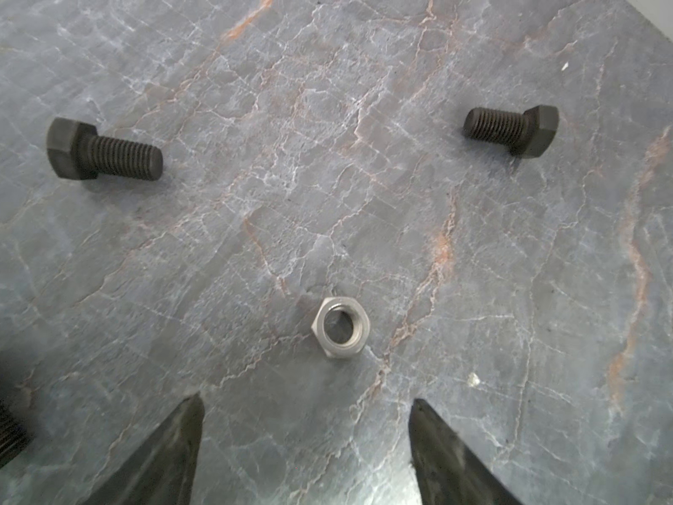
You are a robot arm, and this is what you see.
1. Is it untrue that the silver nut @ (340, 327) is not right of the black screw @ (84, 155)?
yes
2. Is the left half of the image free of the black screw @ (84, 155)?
no
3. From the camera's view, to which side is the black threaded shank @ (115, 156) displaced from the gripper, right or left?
left
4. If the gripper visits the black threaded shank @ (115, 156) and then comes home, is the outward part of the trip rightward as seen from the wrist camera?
no
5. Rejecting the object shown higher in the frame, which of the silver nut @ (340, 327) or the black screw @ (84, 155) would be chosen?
the silver nut
